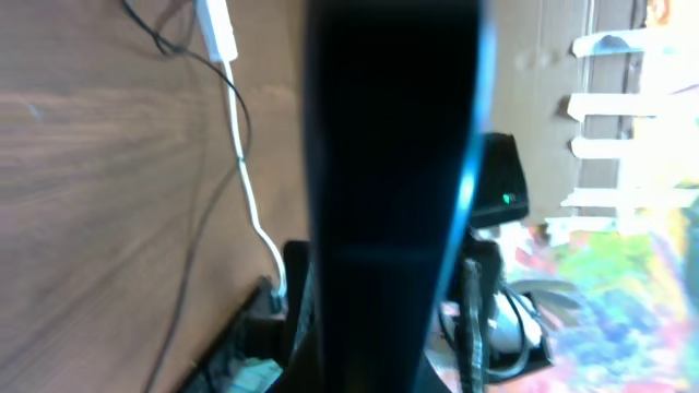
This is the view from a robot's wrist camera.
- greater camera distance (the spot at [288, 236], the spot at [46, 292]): The spot at [288, 236].
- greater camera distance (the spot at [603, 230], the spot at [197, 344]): The spot at [603, 230].
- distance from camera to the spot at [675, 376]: 104 cm.
